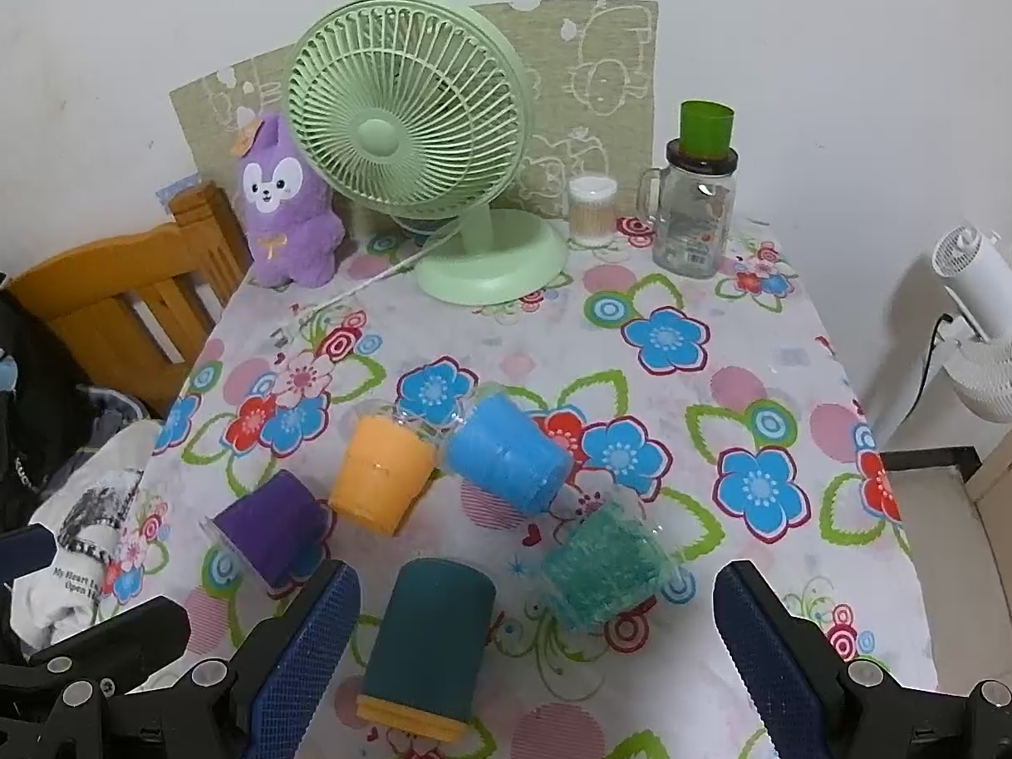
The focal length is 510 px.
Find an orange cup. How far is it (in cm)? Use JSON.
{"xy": [389, 463], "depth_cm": 34.2}
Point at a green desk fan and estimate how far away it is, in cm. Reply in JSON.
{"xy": [407, 96], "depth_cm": 30.0}
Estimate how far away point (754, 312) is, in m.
0.489
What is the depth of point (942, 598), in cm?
93.7
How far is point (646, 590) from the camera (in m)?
0.287
